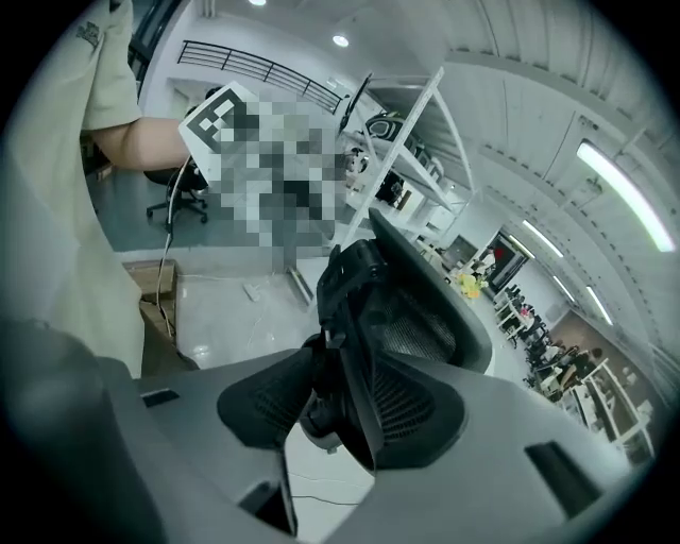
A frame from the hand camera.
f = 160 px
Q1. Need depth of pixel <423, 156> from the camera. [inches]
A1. Approx. 40.7 inches

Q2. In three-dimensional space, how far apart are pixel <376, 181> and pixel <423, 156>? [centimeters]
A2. Approx. 64.3 centimeters

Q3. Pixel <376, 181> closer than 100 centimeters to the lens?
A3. Yes

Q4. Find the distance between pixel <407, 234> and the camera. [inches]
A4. Approx. 106.2 inches

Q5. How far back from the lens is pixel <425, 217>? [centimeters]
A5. Approx. 242.2 centimeters

